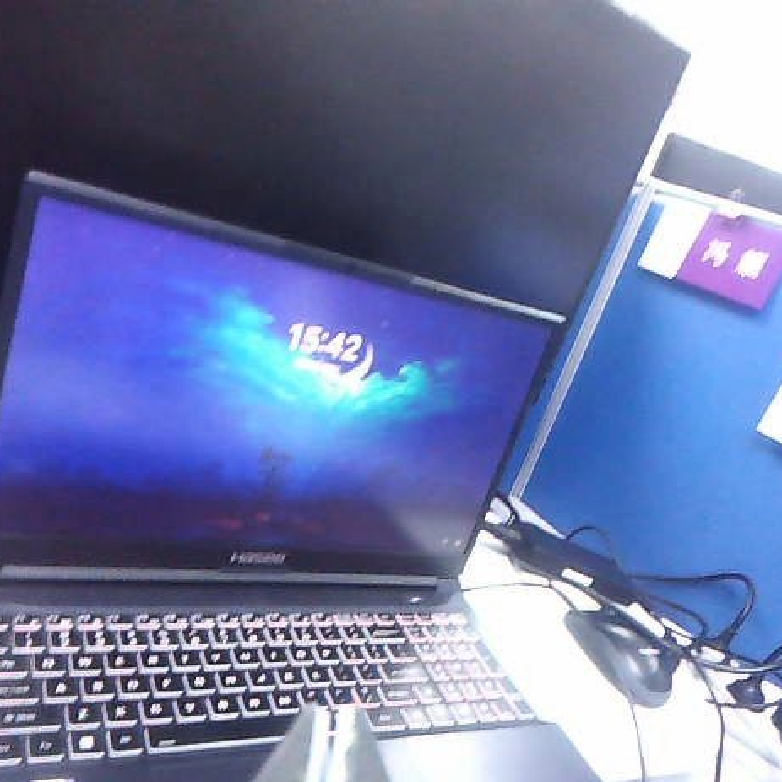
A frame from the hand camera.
* **forward distance from the fingertips along the gripper's pointing direction to the lid at (244, 407):** 35.3 cm
* **the lid at (244, 407) side-to-side offset from the jaws:** left by 9.7 cm
